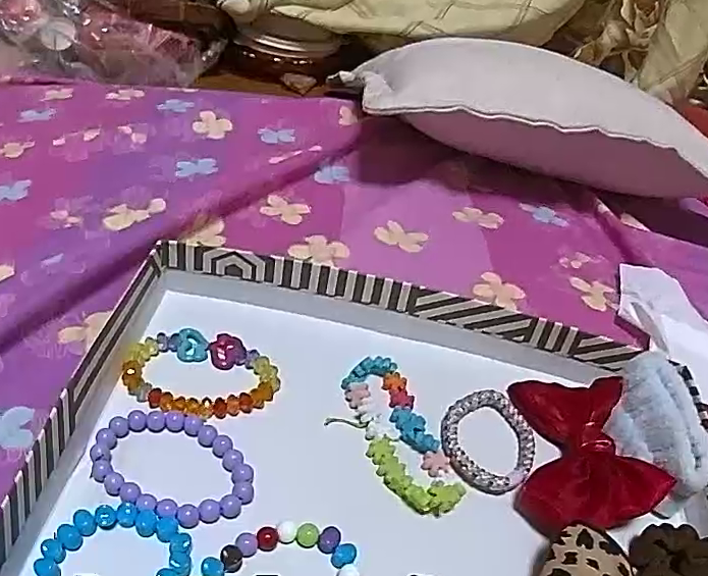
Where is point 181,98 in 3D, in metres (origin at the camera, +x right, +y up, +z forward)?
(-0.175, 0.213, 0.651)

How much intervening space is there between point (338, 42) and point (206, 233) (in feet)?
1.700

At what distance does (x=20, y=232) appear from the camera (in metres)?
0.405

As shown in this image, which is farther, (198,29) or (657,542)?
(198,29)

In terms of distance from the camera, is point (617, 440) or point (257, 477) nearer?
point (257, 477)

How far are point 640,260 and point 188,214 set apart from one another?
0.373 metres

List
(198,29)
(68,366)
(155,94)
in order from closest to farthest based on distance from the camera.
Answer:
(68,366) < (155,94) < (198,29)

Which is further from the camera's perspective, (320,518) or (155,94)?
(155,94)

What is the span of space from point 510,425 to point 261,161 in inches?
12.50

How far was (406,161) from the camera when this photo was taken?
58.2 centimetres

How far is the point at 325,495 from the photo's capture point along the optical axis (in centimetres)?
27.0

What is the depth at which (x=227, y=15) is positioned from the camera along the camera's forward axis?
2.639 ft

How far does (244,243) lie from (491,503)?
0.240 metres

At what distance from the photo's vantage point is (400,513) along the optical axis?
271mm

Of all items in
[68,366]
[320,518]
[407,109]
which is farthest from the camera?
[407,109]

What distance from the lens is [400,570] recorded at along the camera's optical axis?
0.809 ft

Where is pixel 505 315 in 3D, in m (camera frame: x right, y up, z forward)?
(0.088, -0.012, 0.354)

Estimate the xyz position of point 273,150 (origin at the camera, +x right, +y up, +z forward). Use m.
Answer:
(-0.068, 0.127, 0.567)

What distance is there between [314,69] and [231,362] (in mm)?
628

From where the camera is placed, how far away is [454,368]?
35.7 cm

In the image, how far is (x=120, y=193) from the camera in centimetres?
46.6

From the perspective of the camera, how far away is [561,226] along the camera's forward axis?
55.3cm

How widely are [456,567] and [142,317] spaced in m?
0.208
